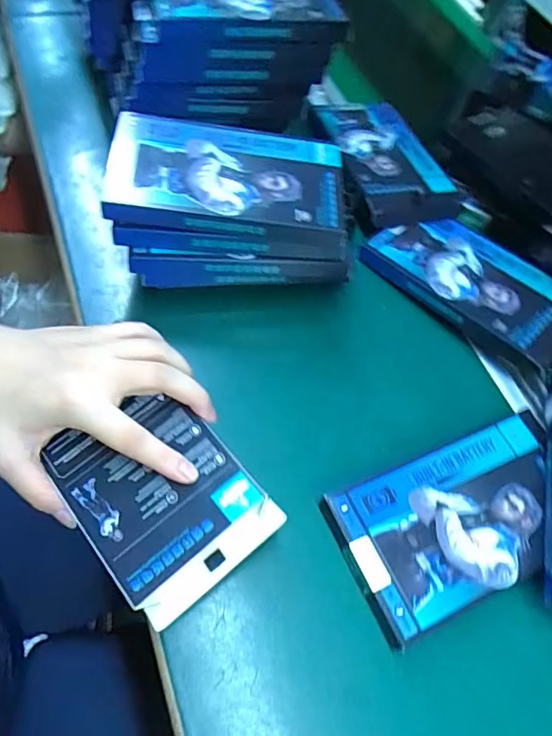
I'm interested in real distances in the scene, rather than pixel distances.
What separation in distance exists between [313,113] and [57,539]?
523 mm

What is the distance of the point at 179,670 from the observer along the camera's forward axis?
0.27 m

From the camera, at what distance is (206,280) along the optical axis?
385 millimetres

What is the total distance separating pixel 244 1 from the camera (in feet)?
1.44

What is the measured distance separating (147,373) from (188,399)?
0.03m

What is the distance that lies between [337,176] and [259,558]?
0.924 feet

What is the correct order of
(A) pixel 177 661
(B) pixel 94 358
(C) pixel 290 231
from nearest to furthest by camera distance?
(A) pixel 177 661 < (B) pixel 94 358 < (C) pixel 290 231

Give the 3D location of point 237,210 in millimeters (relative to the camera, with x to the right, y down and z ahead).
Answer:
(-27, -108, 343)

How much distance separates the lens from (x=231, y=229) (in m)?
0.35

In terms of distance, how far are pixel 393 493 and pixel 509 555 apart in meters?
0.08

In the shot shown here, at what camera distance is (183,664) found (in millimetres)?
268

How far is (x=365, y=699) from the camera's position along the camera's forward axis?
0.908 ft

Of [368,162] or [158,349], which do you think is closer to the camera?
[158,349]

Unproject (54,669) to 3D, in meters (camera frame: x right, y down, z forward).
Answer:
(-0.209, 0.284, 0.459)

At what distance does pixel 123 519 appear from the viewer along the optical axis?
29.0cm

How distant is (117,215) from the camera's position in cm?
33.9

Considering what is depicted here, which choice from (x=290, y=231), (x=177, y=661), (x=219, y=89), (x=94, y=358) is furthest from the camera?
(x=219, y=89)

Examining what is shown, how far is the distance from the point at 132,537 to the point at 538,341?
325 mm

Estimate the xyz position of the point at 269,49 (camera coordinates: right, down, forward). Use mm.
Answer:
(-6, -274, 436)

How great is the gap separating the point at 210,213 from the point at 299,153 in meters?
0.10

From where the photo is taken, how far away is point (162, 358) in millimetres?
316

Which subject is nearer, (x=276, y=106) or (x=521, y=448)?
(x=521, y=448)
